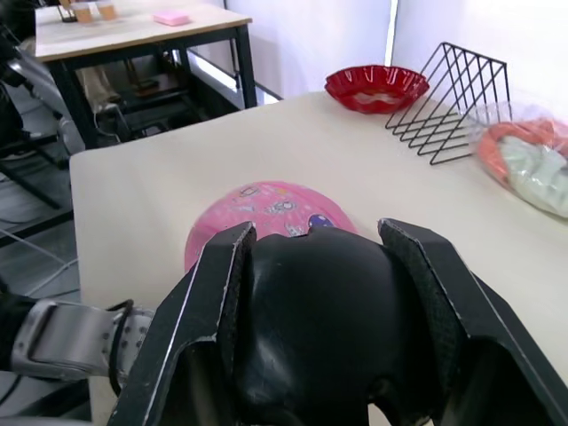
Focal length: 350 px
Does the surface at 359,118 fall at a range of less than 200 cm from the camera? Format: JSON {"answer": true}
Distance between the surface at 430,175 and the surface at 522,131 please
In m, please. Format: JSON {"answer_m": 0.16}
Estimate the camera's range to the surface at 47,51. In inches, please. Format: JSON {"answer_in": 47}
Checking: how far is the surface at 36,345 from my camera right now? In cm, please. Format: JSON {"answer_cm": 27}
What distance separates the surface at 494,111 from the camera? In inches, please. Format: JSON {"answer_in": 25}
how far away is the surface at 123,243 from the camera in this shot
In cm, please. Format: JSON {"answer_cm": 50}
